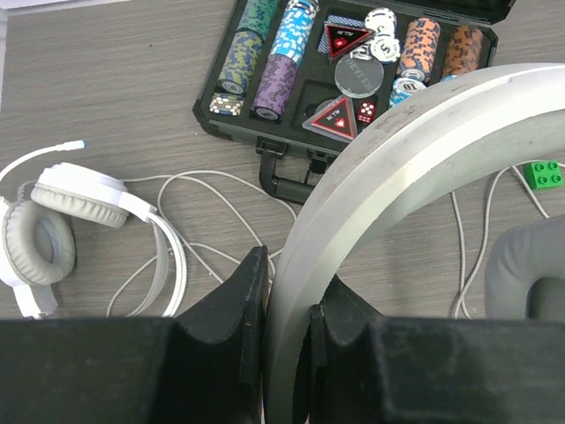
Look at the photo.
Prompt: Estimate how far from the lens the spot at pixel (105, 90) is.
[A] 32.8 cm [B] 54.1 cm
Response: [B]

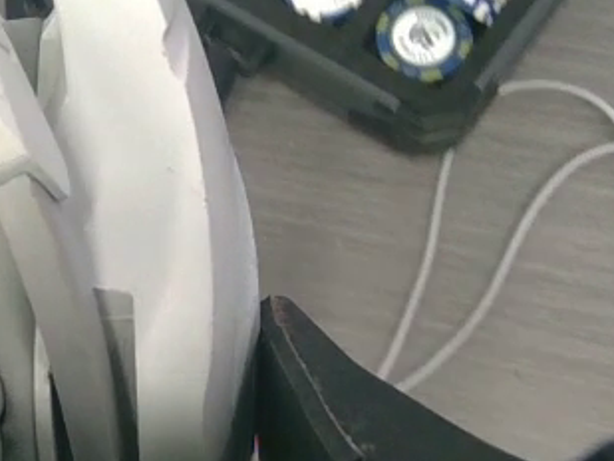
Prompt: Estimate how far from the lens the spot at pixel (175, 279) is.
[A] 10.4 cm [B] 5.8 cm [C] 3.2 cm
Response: [A]

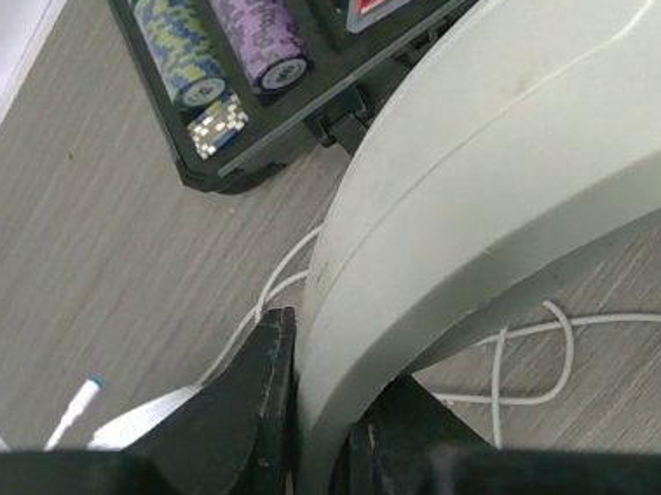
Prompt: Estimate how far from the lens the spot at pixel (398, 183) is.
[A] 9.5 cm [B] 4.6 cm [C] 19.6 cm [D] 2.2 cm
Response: [A]

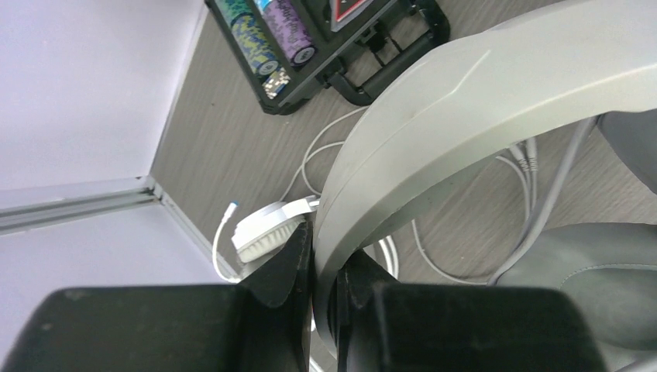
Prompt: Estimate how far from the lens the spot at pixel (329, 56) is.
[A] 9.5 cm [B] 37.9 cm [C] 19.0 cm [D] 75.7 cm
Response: [B]

